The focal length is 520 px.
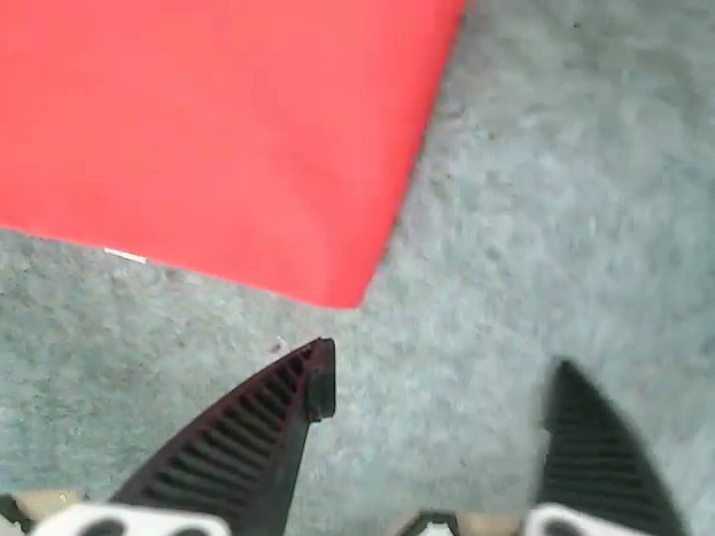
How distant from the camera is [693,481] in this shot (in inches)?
9.75

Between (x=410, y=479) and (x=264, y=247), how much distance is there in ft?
0.449

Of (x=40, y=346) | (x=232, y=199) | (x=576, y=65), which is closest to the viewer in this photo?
(x=576, y=65)

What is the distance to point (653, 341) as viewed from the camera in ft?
0.702

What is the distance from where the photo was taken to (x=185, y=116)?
0.593ft

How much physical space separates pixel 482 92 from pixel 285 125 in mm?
68

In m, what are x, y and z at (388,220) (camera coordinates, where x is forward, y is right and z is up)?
(0.195, 0.012, 0.018)

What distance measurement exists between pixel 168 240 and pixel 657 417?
224 millimetres

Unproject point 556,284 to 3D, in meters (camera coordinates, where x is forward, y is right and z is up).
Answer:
(0.204, 0.079, -0.006)

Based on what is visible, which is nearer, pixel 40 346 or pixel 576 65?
pixel 576 65

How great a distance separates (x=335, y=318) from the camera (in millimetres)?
214

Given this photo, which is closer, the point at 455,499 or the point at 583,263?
the point at 583,263

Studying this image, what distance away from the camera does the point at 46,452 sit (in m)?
0.251

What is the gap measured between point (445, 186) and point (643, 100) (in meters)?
0.071

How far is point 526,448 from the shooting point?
0.791 feet

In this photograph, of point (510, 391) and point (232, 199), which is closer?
point (232, 199)

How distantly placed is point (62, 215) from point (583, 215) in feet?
0.641

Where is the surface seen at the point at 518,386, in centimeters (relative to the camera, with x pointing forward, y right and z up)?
(22.6, 7.1, -5.2)

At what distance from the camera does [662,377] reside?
0.221m

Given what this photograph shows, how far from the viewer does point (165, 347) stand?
0.732ft

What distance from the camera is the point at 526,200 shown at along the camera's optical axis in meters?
0.190

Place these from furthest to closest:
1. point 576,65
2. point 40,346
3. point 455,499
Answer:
point 455,499
point 40,346
point 576,65

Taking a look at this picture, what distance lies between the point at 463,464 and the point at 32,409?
201 mm
